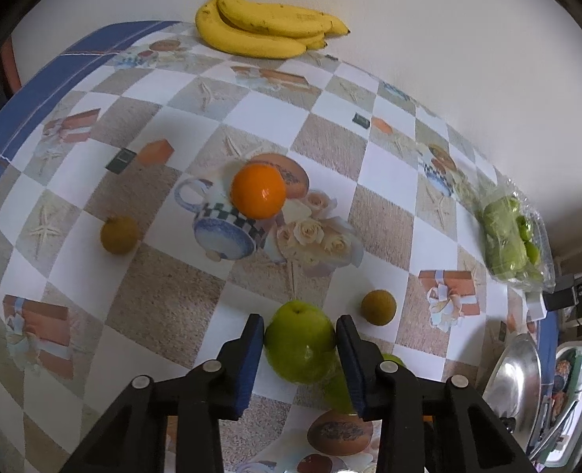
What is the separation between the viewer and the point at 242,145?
0.623ft

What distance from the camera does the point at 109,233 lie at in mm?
118

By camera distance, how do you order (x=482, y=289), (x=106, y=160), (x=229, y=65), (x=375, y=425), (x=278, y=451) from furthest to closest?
(x=229, y=65) > (x=482, y=289) > (x=106, y=160) > (x=375, y=425) > (x=278, y=451)

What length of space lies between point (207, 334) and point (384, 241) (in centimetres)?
15.2

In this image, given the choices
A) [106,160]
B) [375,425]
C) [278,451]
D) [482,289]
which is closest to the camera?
[278,451]

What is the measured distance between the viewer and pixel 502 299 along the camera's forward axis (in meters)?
0.217

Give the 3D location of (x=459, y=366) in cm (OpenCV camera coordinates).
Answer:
(16.2, 12.1, 16.6)

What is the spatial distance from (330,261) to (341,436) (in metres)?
0.130

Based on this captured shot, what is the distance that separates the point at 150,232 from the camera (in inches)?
5.73

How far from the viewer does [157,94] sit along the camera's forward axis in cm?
19.2

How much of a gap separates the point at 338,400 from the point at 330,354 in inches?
1.49

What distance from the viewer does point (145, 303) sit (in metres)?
0.128

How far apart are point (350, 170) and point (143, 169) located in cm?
17.6

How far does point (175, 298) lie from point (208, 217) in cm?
5.9

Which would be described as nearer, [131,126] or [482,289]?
[131,126]

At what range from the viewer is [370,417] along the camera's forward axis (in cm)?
5.7

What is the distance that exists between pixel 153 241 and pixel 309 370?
12.5 centimetres

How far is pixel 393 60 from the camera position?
0.285 meters

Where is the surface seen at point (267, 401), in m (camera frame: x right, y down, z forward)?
(-0.015, 0.101, 0.124)

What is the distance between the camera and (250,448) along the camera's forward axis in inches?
4.23

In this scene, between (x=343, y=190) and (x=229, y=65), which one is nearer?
(x=343, y=190)

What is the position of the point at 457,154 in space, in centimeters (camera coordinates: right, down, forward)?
(25.0, -13.1, 29.2)

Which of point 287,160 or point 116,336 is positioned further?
point 287,160
